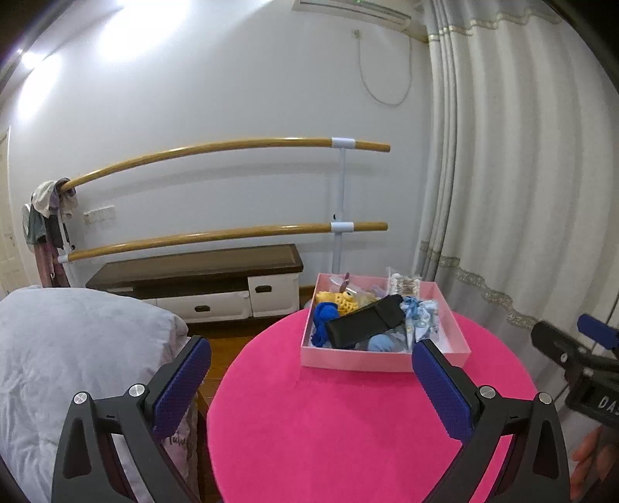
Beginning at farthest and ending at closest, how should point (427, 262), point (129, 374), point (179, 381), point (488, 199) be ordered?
point (427, 262) > point (488, 199) > point (129, 374) > point (179, 381)

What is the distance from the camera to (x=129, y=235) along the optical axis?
4.360ft

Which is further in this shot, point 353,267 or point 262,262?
point 353,267

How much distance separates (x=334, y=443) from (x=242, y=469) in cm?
12.2

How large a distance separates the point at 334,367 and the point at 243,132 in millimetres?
1377

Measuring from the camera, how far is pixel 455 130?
110.5cm

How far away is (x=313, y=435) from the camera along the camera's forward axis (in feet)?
0.866

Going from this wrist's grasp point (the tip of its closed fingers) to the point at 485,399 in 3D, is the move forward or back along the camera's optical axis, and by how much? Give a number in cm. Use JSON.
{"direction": "back", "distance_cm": 7.2}

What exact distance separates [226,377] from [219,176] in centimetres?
129.9

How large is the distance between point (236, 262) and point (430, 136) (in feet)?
5.388

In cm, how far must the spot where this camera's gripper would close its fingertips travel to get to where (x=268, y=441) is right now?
23.0

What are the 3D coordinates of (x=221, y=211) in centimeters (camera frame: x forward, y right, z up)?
(143.0, -56.1, 36.8)

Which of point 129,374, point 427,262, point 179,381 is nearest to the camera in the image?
point 179,381

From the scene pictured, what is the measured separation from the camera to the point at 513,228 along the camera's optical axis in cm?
86.9

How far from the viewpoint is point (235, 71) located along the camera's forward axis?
1033 millimetres

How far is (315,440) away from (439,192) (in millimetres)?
1580

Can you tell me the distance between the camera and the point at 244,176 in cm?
136.5

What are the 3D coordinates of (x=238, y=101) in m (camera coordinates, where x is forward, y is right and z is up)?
(1.138, -0.424, 0.997)

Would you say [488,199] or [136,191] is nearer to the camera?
[488,199]

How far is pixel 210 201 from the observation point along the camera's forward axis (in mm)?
1385

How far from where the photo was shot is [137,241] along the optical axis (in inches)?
43.64

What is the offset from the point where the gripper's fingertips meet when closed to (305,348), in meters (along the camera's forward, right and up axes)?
(0.226, -0.007, -0.084)

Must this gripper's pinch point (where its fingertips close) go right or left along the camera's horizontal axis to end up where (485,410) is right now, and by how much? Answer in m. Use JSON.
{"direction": "right", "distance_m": 0.058}

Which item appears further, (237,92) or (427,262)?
(427,262)

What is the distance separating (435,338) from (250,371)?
0.349m

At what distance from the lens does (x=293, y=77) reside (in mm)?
1126

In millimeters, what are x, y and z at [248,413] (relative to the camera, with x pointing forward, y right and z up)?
(292, -88, -203)
